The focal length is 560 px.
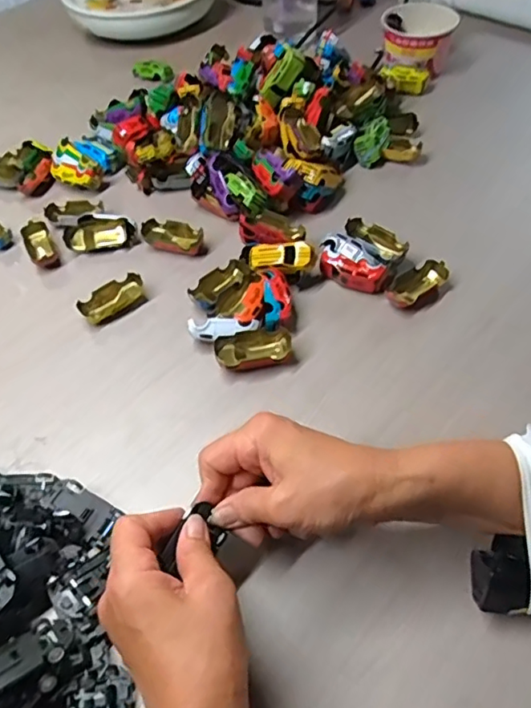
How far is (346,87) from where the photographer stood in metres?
0.685

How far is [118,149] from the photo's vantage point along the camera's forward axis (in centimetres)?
65.5

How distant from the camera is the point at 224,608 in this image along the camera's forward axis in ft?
0.945

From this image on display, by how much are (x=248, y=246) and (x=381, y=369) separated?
17.7 cm

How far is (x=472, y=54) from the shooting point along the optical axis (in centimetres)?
74.3

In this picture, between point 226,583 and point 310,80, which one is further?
point 310,80

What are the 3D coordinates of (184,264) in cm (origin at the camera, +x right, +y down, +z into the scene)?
(-8.2, -9.1, 56.6)

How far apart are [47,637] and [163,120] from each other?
0.548 m

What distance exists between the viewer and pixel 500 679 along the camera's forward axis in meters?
0.327

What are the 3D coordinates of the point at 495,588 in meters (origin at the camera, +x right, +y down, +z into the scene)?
(0.135, 0.137, 0.329)

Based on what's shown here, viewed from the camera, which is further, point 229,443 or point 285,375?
point 285,375

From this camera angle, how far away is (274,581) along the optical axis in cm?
36.7

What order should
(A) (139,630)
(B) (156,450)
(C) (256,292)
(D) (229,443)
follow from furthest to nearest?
(C) (256,292)
(B) (156,450)
(D) (229,443)
(A) (139,630)

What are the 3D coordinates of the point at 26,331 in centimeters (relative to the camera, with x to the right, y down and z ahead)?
(-22.8, -2.1, 52.8)

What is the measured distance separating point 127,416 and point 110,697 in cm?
20.5

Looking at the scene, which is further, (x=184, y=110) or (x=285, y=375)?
(x=184, y=110)

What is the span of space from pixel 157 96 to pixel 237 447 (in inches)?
18.72

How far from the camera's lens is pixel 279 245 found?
52.1 centimetres

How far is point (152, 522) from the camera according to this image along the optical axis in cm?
33.2

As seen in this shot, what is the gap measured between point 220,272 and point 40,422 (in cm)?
21.7

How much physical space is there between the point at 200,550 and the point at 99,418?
0.183 meters

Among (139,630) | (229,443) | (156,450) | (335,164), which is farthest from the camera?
(335,164)

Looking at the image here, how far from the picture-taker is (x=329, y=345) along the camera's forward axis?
49.0 cm
